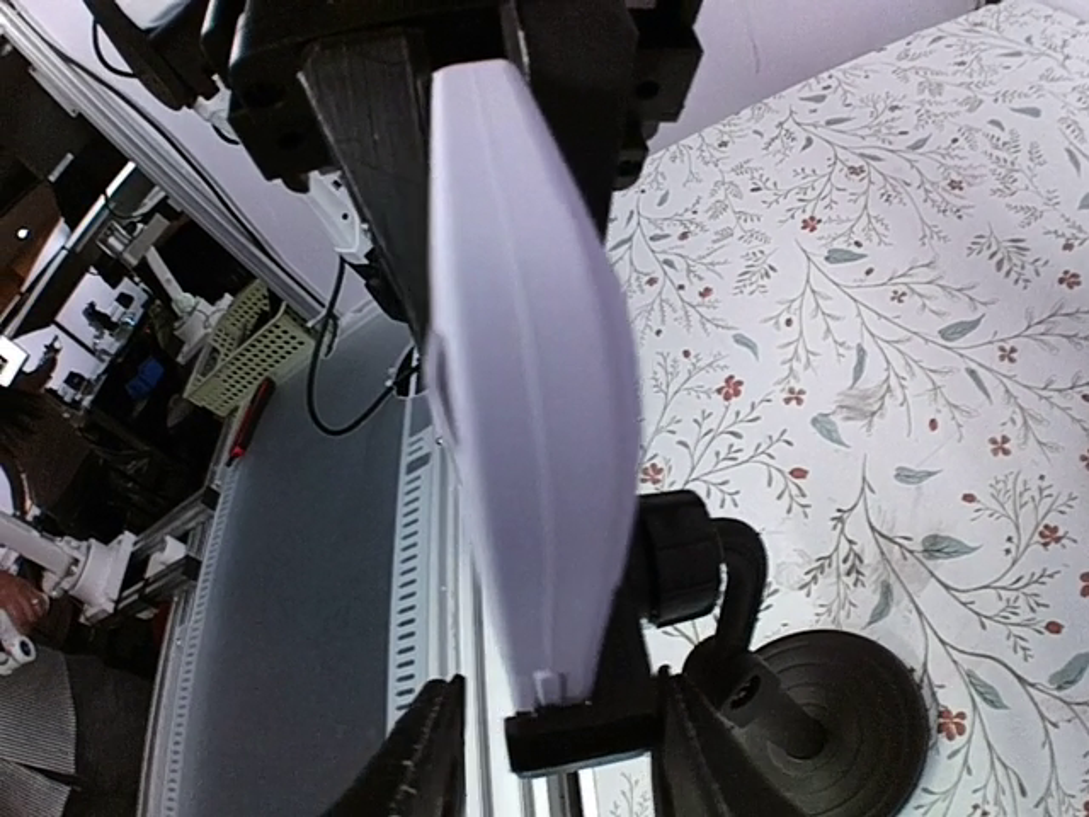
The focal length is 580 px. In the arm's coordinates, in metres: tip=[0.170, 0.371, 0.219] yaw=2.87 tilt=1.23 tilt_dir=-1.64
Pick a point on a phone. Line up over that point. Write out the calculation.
Phone: pixel (530, 392)
Where the gripper would land: (781, 763)
Offset right in the image ~ 0.039 m, after correcting for the viewing angle (in raw pixels, the point is left of the landing spot)
Offset up in the image ~ 0.002 m
Image right, in the arm's axes = (cos(yaw), sin(yaw)) = (cos(2.87), sin(2.87)) = (-0.963, 0.268)
Image up, in the arm's axes = (-sin(yaw), cos(yaw)) = (-0.268, -0.963)
Move = offset right * image right + offset up * image up = 0.039 * (-0.963, 0.268) + 0.002 * (-0.268, -0.963) = (-0.038, 0.009) m
Goal = tip + move = (0.170, 0.371) + (-0.038, 0.009) = (0.132, 0.380) m
Length of the move = sqrt((-0.038)**2 + 0.009**2) = 0.039 m
Lined up to begin with (within 0.02 m)? 0.039 >= 0.02, so no
